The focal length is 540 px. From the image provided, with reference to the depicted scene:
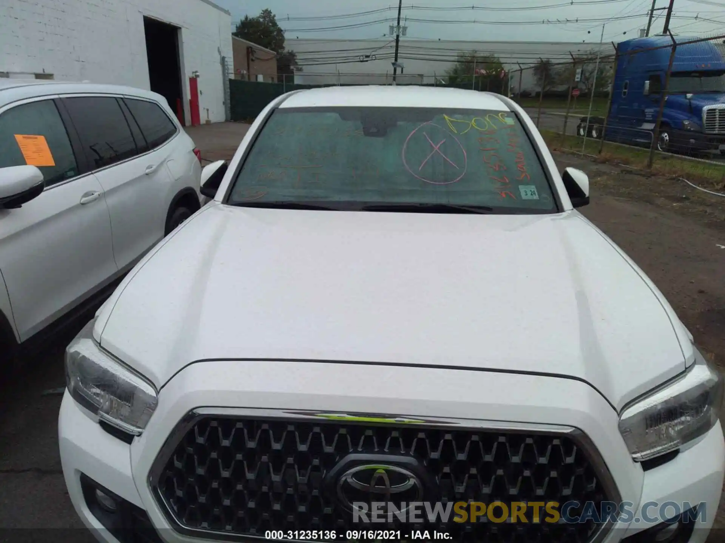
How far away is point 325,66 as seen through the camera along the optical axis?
67625 millimetres

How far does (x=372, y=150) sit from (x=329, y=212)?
51 centimetres

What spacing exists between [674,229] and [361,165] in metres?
5.88

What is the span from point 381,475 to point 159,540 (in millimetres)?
684

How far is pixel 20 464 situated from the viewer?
2631 millimetres

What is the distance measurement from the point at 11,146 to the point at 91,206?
55 centimetres

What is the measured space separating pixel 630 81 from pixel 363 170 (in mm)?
15616

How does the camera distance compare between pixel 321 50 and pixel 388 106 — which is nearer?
pixel 388 106

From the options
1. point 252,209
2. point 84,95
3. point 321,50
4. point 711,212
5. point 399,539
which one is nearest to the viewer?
point 399,539

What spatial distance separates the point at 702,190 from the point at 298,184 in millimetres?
8897

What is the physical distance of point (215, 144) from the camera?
16.8 metres

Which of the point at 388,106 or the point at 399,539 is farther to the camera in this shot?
the point at 388,106

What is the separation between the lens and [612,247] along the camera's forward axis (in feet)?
7.59

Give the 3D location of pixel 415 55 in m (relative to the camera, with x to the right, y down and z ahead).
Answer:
(6.74, -27.28, 68.12)

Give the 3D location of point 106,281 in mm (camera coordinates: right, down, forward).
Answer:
(-1674, 63, 3531)

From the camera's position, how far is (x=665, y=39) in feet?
46.7

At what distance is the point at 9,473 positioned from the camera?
8.42ft

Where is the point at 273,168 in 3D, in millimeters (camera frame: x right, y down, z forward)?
(-461, -533, 2787)

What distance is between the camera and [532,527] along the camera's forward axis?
4.66ft

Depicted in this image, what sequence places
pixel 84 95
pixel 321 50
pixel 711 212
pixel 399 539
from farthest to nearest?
pixel 321 50 > pixel 711 212 > pixel 84 95 > pixel 399 539

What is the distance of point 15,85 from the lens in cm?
328

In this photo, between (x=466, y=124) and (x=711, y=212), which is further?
(x=711, y=212)

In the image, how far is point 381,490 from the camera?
1378 millimetres
